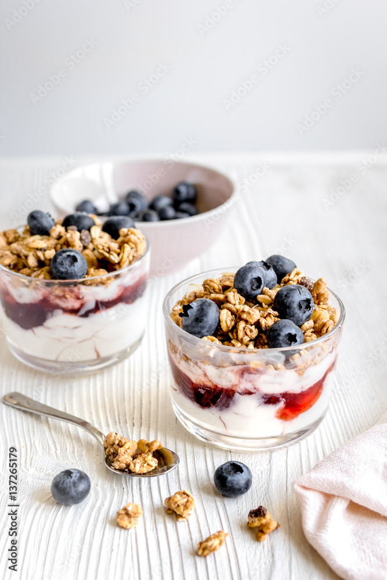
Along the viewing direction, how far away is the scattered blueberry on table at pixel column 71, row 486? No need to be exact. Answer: approximately 335 millimeters
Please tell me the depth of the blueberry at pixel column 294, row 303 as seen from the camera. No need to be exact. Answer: approximately 342 millimeters
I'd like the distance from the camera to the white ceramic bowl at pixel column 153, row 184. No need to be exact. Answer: approximately 570 millimeters
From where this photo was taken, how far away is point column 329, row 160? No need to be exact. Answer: approximately 711 millimeters
